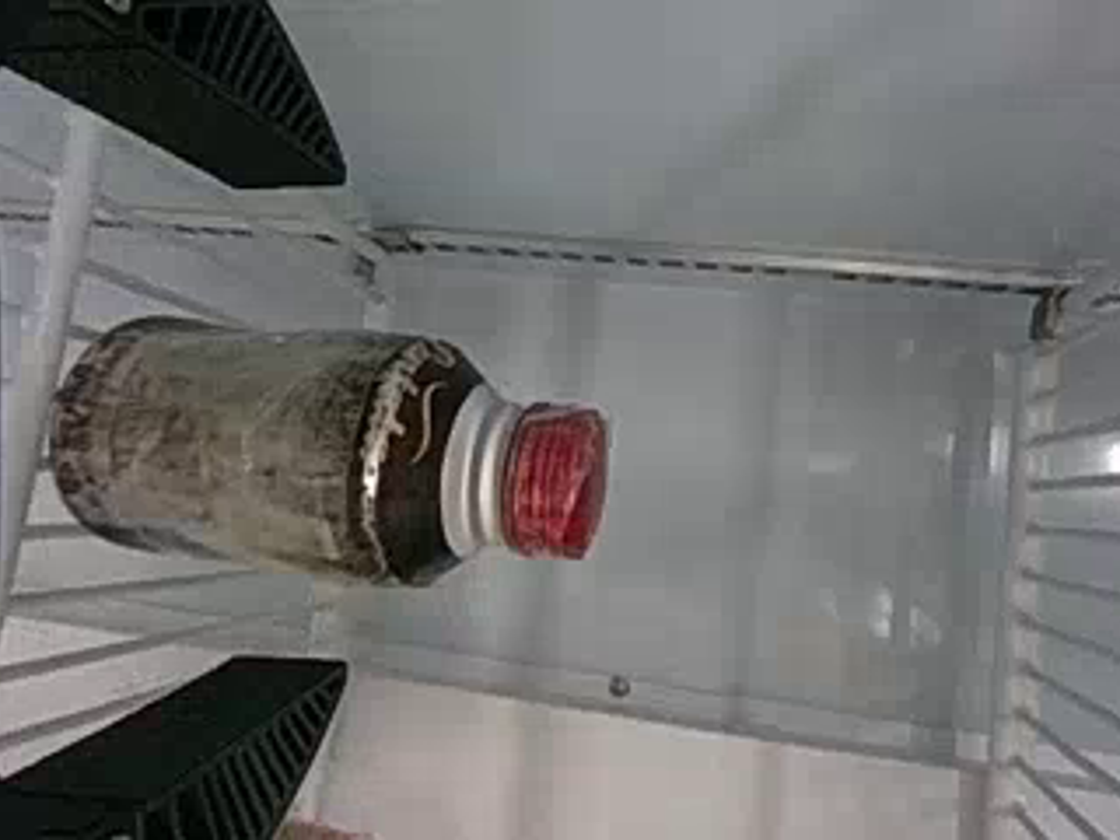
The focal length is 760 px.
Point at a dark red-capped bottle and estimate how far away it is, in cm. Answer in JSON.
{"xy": [320, 453], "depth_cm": 16.7}
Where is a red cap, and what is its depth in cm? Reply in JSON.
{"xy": [558, 446], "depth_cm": 17.8}
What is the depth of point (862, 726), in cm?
31.4
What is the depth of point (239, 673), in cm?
14.7
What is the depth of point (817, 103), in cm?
18.8
